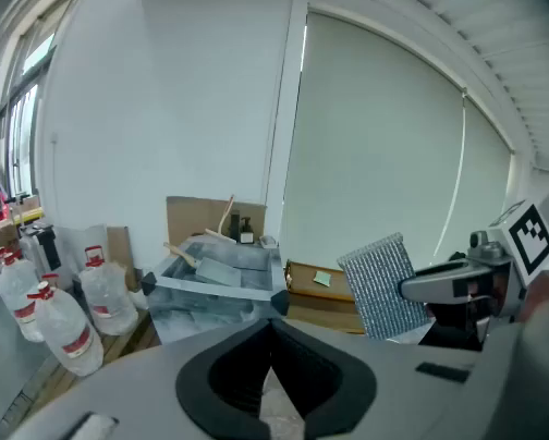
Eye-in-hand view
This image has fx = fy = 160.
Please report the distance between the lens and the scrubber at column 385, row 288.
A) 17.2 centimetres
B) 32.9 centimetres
A
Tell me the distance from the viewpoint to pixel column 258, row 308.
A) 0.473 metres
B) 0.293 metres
A
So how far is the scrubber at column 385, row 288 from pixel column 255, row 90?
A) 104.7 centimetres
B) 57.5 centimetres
A
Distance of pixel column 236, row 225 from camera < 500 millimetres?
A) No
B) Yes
A
